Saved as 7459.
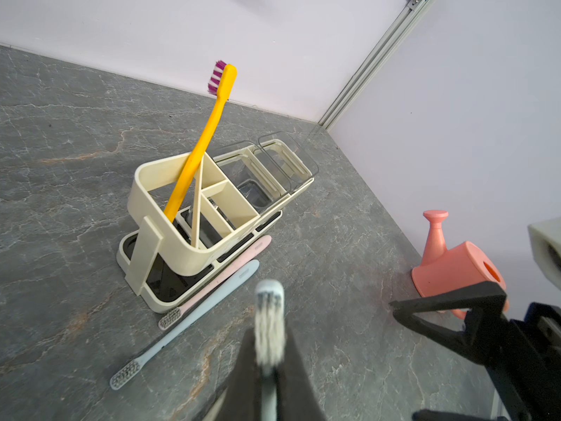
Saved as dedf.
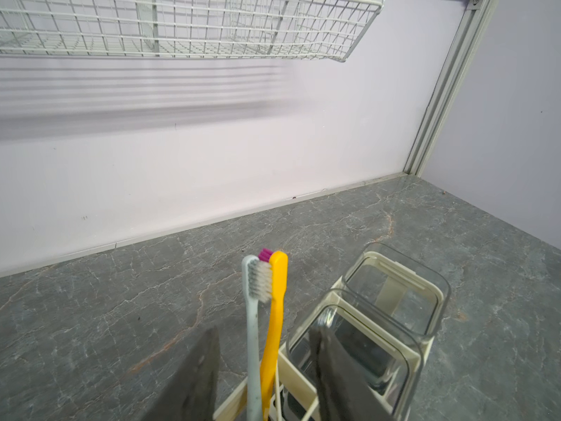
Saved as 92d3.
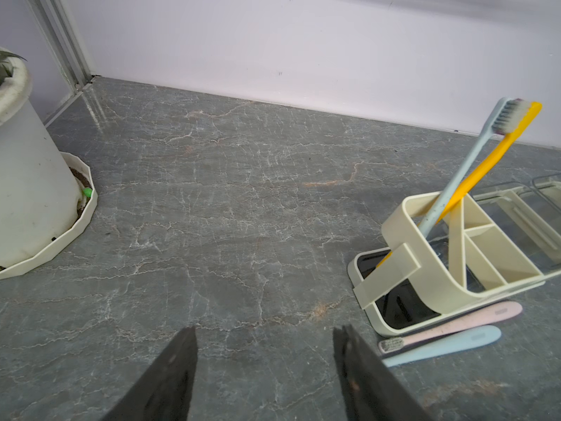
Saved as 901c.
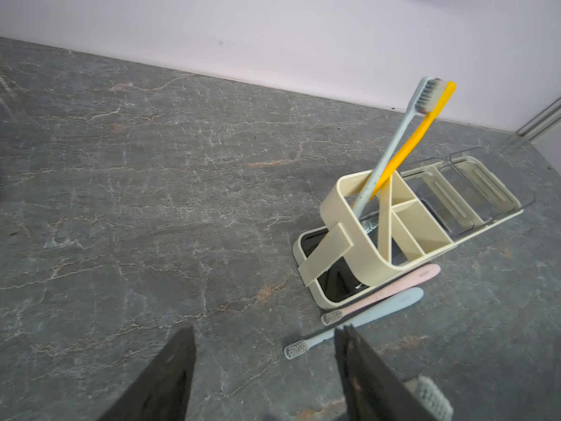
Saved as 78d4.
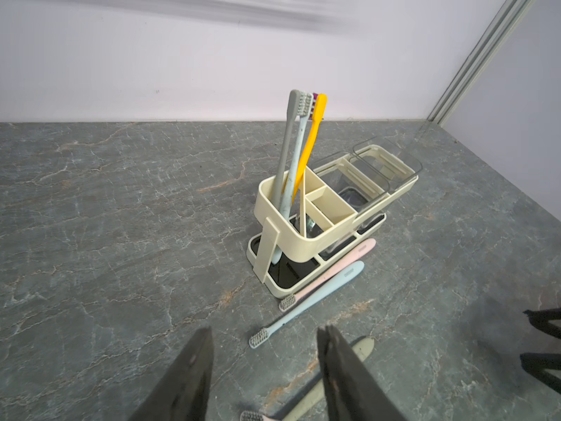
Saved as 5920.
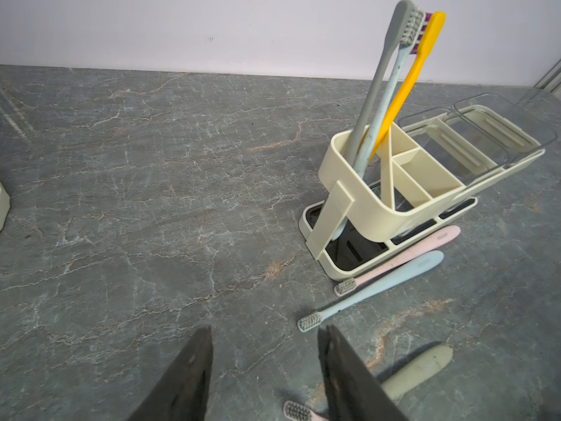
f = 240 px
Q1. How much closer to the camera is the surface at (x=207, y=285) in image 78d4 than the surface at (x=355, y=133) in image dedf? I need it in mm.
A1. 284 mm

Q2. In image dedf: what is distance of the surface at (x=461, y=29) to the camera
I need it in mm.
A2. 551 mm

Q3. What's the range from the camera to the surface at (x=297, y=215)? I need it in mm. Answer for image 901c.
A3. 311 mm

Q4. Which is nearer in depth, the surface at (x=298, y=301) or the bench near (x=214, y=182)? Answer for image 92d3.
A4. The surface at (x=298, y=301)

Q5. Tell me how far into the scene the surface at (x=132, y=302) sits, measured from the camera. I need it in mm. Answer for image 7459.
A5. 209 mm

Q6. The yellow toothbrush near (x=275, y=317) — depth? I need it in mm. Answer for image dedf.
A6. 136 mm

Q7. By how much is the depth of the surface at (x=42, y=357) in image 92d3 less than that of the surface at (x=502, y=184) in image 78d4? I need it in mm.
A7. 396 mm

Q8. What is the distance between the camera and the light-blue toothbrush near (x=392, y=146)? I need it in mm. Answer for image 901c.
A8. 201 mm

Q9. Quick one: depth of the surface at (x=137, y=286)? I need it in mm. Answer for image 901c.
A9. 215 mm

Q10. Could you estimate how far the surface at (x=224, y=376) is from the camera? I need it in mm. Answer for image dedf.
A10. 241 mm

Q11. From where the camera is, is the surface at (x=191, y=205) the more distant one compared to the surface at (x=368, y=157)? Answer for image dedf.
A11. No

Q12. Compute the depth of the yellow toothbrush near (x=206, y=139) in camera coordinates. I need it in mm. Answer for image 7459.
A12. 193 mm

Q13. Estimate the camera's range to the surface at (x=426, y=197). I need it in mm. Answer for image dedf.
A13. 581 mm

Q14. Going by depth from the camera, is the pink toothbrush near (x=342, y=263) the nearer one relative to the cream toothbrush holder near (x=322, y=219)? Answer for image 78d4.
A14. No

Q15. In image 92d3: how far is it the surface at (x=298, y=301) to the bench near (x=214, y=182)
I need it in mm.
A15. 184 mm

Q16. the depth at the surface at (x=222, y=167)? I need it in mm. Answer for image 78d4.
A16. 409 mm

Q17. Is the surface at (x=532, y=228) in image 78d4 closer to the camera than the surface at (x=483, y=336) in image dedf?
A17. No

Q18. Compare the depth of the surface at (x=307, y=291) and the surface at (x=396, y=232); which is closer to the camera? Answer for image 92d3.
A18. The surface at (x=396, y=232)

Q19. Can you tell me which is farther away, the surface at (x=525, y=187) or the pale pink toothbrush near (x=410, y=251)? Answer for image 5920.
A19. The surface at (x=525, y=187)

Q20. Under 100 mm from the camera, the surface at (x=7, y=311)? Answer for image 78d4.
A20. No

